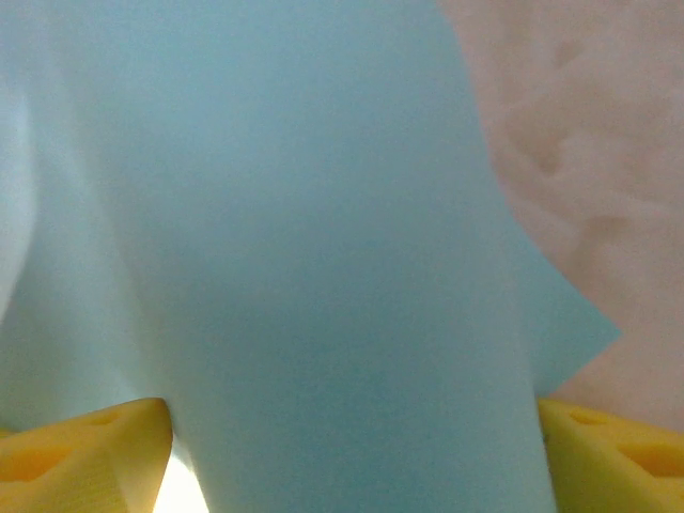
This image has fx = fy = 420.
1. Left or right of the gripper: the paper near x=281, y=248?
left
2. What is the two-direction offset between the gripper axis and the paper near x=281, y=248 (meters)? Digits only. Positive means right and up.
[-0.014, 0.035]
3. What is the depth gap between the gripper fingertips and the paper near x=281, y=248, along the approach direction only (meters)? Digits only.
0.016
